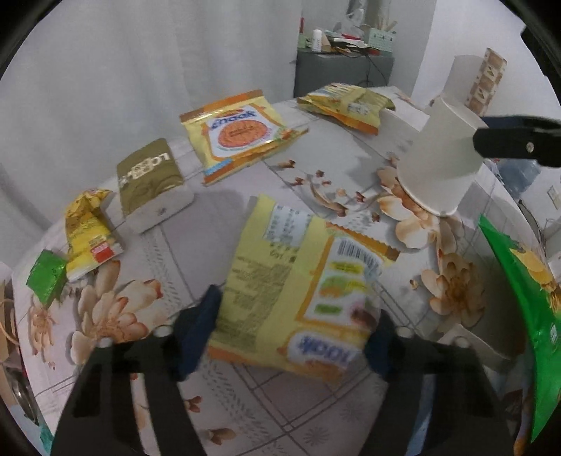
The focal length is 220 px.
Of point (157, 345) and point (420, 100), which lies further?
point (420, 100)

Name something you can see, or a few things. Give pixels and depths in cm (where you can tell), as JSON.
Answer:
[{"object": "yellow snack packet", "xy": [301, 280]}, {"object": "crumpled yellow wrapper", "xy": [89, 231]}, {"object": "small green packet", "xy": [47, 277]}, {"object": "flowered tablecloth", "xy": [315, 403], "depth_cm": 9.4}, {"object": "yellow biscuit packet", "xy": [238, 129], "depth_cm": 17.6}]

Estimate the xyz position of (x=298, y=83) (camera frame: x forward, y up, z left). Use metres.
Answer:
(0.748, 0.643, -0.080)

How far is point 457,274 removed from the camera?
5.00 inches

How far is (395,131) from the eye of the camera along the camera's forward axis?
209 mm

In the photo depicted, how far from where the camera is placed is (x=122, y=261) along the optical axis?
137 mm

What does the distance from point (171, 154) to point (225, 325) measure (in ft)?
0.459

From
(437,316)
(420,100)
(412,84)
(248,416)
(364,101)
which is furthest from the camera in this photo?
(420,100)

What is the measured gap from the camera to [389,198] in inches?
6.34

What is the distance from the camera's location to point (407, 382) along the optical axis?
0.152ft

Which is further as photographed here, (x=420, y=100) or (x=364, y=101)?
(x=420, y=100)

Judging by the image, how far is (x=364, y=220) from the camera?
15.1 centimetres

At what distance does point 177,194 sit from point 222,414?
15.2cm

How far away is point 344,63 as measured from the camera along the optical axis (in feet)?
2.055

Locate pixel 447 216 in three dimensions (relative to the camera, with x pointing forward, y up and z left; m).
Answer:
(0.153, 0.018, -0.153)

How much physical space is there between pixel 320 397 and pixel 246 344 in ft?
0.183

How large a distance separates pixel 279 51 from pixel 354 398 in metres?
0.927

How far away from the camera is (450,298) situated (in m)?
0.118
